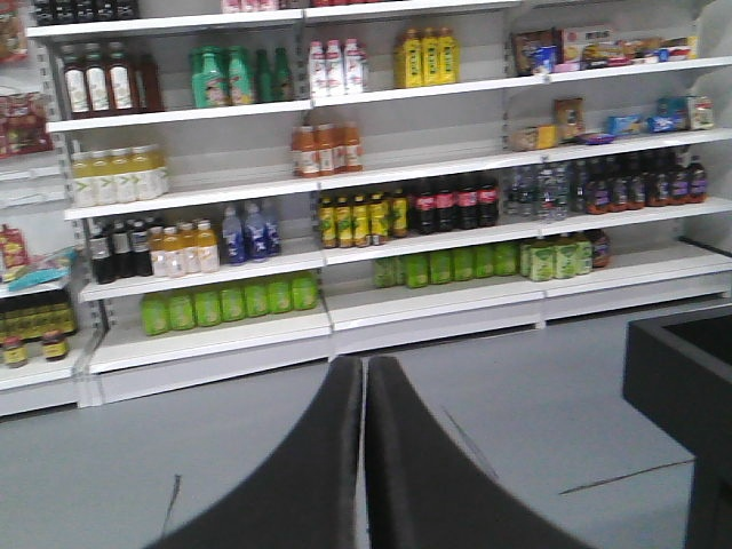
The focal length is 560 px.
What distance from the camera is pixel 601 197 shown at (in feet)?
8.12

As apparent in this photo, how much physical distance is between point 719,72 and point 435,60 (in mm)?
1435

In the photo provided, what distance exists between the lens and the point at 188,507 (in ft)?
5.08

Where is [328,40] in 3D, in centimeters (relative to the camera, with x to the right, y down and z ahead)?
(-13.6, -87.5, 228.4)

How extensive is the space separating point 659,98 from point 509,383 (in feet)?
5.40

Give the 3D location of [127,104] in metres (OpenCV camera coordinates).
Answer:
(-0.816, -0.534, 1.983)

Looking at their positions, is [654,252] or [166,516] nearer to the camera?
[166,516]

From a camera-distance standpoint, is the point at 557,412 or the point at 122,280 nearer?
the point at 557,412

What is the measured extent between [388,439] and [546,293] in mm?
2446

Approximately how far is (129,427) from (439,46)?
1788mm

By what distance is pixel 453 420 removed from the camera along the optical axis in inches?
71.91

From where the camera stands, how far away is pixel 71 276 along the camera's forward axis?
215.6 cm

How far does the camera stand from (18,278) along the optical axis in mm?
2072

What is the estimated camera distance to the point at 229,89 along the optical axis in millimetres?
2061

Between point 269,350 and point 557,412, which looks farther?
point 269,350

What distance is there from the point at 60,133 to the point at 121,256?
1.791 ft

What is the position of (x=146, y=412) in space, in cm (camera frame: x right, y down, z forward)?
(-77.2, 55.4, 204.7)

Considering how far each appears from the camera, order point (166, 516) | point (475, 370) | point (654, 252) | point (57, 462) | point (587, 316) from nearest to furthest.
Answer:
point (166, 516) → point (57, 462) → point (475, 370) → point (587, 316) → point (654, 252)

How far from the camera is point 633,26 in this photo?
254.8 centimetres

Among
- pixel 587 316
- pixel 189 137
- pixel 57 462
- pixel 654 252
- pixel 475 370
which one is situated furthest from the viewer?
pixel 654 252

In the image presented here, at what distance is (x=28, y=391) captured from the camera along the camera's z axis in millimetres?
2058

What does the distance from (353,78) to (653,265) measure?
5.241ft

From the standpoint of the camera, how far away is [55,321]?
90.24 inches
